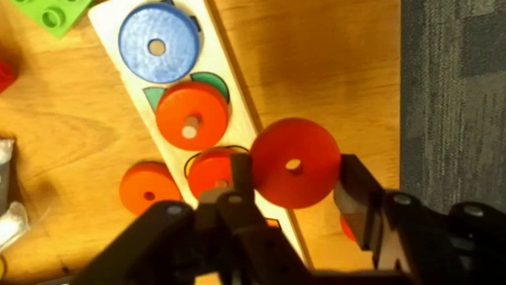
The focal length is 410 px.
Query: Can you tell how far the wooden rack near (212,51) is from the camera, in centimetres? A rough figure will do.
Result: 19
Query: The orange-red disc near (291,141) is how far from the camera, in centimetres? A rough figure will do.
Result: 15
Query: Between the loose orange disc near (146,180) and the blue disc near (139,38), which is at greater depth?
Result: loose orange disc
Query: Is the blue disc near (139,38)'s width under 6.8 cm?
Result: yes
